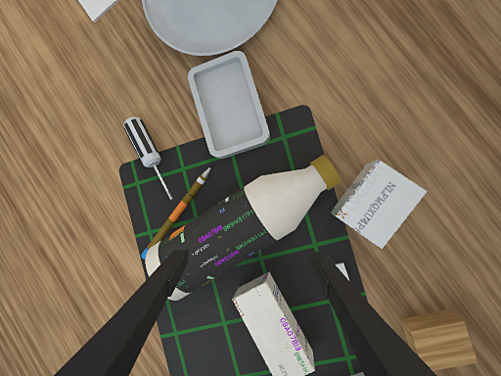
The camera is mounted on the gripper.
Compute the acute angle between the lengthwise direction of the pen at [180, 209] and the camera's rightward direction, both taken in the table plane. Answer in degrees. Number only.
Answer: 52
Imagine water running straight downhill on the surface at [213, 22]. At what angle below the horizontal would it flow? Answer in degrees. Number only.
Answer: 0
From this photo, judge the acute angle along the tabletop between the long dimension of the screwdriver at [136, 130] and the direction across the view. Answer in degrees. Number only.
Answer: 61
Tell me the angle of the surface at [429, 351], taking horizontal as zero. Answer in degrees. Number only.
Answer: 0
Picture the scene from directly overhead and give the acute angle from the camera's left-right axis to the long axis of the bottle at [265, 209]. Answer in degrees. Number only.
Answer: 32
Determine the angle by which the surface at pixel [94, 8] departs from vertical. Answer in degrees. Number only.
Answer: 90
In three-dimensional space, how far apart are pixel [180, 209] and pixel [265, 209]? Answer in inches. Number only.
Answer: 4.4
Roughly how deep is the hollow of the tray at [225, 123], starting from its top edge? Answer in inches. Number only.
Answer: 0.3
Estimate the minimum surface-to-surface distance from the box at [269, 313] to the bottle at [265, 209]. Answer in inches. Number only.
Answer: 1.0
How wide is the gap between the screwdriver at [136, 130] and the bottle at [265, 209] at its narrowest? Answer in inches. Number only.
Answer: 1.4
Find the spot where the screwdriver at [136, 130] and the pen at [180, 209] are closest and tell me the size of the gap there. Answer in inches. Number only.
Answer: 0.3
